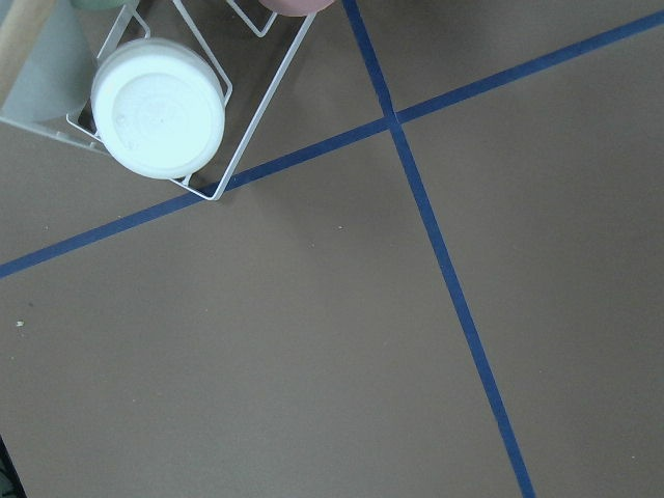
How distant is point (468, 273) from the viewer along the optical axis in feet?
1.262

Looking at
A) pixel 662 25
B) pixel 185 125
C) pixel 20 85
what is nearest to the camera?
pixel 185 125

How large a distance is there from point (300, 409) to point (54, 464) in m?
0.218

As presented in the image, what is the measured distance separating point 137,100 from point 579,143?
321mm

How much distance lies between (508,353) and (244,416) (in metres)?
0.222

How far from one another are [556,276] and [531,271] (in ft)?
0.065

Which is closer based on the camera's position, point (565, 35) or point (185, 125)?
point (185, 125)

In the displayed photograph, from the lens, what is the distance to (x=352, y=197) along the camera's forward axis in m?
0.384

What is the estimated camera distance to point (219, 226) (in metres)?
0.390

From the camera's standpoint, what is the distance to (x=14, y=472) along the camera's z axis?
0.413 meters

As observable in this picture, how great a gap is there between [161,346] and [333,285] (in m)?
0.152

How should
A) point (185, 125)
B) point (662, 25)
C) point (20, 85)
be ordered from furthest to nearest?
point (662, 25) > point (20, 85) > point (185, 125)

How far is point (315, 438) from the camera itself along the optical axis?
40.0cm

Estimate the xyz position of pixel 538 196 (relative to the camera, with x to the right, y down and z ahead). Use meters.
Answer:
(0.162, -0.043, 0.378)

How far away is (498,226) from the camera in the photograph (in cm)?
38.1

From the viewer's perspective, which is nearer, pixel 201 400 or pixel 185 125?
pixel 185 125

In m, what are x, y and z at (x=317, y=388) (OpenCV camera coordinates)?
(-0.012, 0.112, 0.397)

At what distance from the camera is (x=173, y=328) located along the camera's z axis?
39.8 centimetres

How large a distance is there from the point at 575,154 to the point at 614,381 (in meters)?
0.184

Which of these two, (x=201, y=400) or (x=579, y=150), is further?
(x=201, y=400)

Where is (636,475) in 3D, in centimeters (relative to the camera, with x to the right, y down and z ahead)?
(24.7, 18.2, 39.0)

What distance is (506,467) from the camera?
1.293 ft

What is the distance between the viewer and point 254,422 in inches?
15.79
